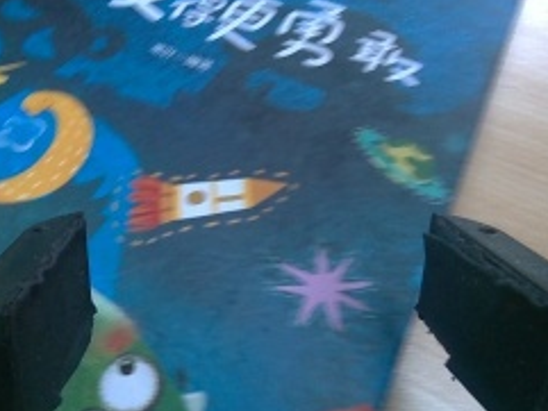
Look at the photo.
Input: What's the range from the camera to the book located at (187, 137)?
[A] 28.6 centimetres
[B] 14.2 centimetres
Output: [B] 14.2 centimetres
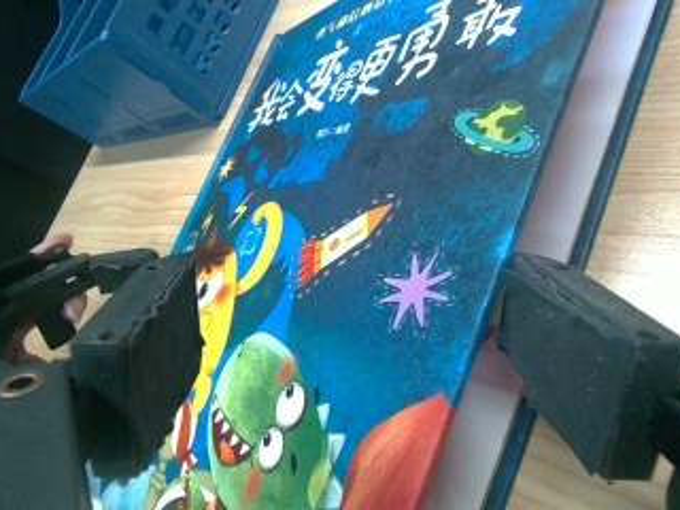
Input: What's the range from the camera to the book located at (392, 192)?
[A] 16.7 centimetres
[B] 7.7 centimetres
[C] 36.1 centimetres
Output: [A] 16.7 centimetres
